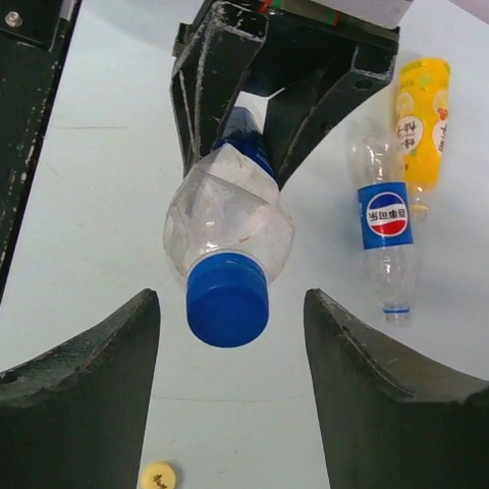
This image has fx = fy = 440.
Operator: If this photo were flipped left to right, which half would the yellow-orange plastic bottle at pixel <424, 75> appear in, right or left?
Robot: left
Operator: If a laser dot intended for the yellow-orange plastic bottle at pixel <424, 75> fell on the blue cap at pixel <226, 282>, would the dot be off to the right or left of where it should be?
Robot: left
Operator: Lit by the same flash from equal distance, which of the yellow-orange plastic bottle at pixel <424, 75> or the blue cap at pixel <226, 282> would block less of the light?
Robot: the blue cap
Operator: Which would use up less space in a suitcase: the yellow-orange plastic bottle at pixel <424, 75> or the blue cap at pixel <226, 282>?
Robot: the blue cap
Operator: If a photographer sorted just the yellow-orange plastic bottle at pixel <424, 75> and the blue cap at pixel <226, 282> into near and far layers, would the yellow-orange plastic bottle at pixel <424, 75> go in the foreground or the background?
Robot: the background
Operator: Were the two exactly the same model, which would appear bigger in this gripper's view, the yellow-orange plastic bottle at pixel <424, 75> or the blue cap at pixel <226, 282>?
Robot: the blue cap
